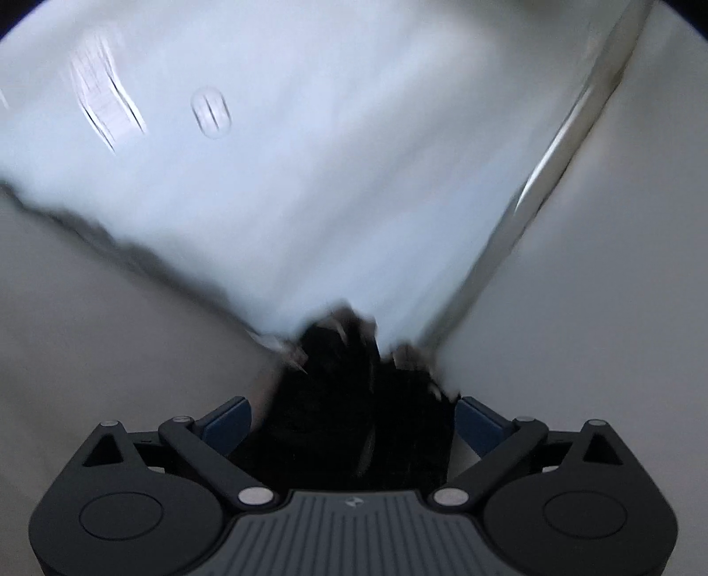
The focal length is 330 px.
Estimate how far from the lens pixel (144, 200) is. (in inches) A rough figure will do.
roughly 11 inches
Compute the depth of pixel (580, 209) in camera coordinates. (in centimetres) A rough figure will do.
roughly 22 centimetres
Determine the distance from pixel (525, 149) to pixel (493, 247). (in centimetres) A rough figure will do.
roughly 11 centimetres
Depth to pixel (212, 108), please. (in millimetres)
roughly 227 millimetres
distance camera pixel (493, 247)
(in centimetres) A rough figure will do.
roughly 31 centimetres
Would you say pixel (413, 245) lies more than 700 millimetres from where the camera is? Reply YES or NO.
NO
